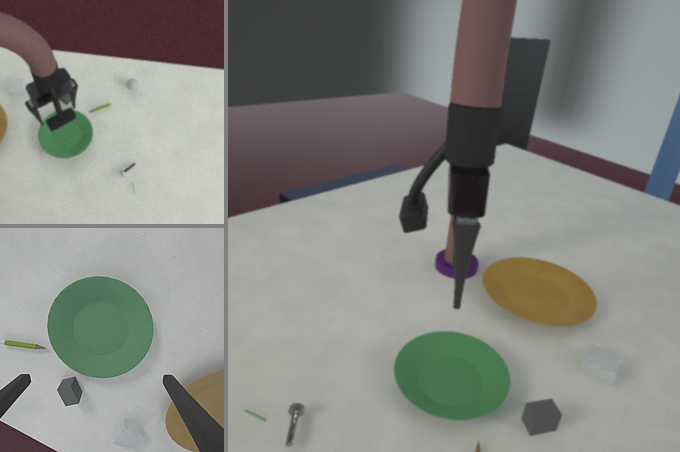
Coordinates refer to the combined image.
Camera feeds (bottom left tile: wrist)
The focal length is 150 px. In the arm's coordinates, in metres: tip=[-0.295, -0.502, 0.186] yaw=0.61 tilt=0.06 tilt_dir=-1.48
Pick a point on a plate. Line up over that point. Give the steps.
Plate: pixel (100, 327)
Going straight down, the gripper lands at: (108, 322)
Gap right in the picture ≈ -0.013 m
Gap up in the picture ≈ -0.009 m
Picture right, in the arm's axes = (cos(yaw), sin(yaw)) = (cos(0.61), sin(0.61)) = (0.820, 0.573)
Picture up, in the arm's axes = (-sin(yaw), cos(yaw)) = (-0.573, 0.820)
Move = gap right × picture right + gap up × picture up = -0.013 × (0.820, 0.573) + (-0.009) × (-0.573, 0.820) = (-0.006, -0.015) m
Target = tip + move = (-0.295, -0.502) + (-0.006, -0.015) = (-0.301, -0.517) m
Length of the move = √((-0.006)² + (-0.015)²) = 0.016 m
Lined up to begin with (within 0.02 m)? 0.016 < 0.02, so yes
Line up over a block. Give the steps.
Block: pixel (69, 391)
Going straight down, the gripper lands at: (108, 322)
Gap right in the picture ≈ -0.068 m
Gap up in the picture ≈ -0.122 m
Picture right, in the arm's axes = (cos(yaw), sin(yaw)) = (cos(0.61), sin(0.61)) = (0.820, 0.573)
Picture up, in the arm's axes = (-sin(yaw), cos(yaw)) = (-0.573, 0.820)
Move = gap right × picture right + gap up × picture up = -0.068 × (0.820, 0.573) + (-0.122) × (-0.573, 0.820) = (0.014, -0.139) m
Target = tip + move = (-0.295, -0.502) + (0.014, -0.139) = (-0.281, -0.641) m
Length of the move = √(0.014² + (-0.139)²) = 0.140 m
Lined up to begin with (within 0.02 m)? 0.140 ≥ 0.02, so no
